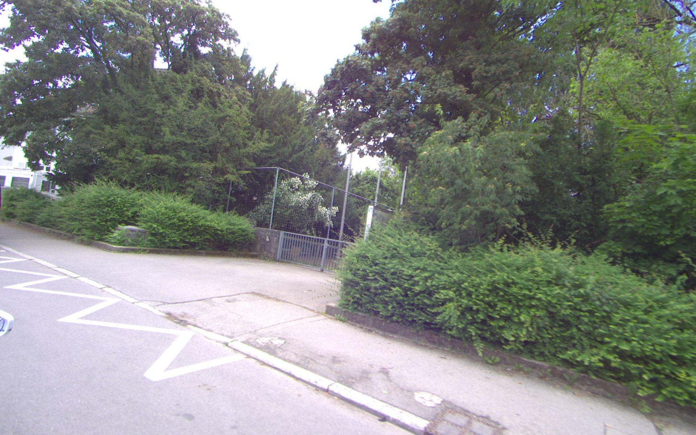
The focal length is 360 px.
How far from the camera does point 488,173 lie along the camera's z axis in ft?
20.9

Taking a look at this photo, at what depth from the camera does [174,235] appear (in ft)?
35.9

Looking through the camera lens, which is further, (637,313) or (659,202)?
(659,202)

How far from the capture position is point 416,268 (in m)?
5.26

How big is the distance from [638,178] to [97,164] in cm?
1709

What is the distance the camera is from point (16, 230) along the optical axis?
11.7 metres

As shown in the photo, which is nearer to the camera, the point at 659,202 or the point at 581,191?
the point at 659,202

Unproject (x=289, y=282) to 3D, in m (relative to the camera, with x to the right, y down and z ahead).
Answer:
(-1.46, 1.28, 8.63)

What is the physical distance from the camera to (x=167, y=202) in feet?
37.5

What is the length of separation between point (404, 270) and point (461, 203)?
5.38 feet

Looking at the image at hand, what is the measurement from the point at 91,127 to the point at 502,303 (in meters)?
14.1

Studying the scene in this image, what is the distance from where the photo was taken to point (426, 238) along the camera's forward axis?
612cm

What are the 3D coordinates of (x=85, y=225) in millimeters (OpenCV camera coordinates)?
(-7694, -50, 10406)

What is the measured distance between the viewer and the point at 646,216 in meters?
5.64

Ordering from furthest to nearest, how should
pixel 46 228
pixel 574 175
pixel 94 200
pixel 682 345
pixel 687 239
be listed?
1. pixel 46 228
2. pixel 94 200
3. pixel 574 175
4. pixel 687 239
5. pixel 682 345

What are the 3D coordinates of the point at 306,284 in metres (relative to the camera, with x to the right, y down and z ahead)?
(-1.04, 1.35, 8.72)

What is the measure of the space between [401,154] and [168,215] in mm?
7521

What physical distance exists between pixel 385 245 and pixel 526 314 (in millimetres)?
2230

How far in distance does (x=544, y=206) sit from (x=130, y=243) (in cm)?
1052

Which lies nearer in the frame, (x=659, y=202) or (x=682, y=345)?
(x=682, y=345)

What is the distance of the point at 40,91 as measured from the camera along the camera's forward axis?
40.3 ft

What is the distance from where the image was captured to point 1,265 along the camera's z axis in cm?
663

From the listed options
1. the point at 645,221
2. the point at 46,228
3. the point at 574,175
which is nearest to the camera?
the point at 645,221
